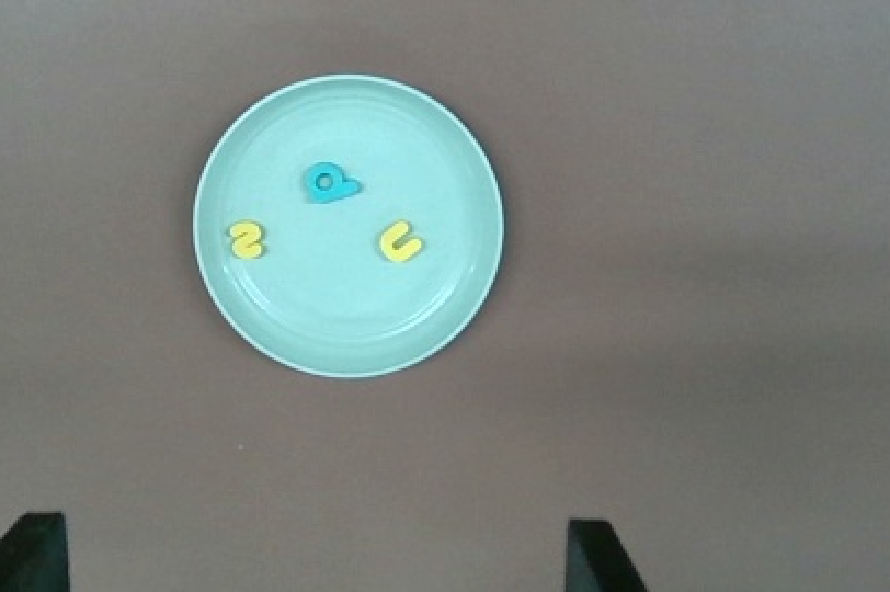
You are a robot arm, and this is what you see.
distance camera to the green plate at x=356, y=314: 578 mm.
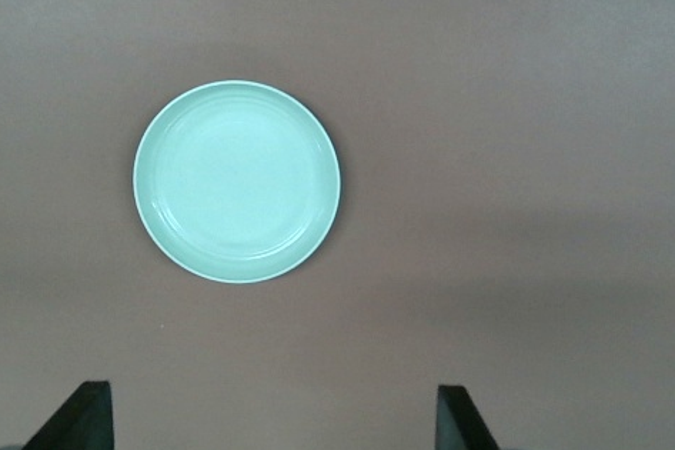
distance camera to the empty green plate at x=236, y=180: 553 mm.
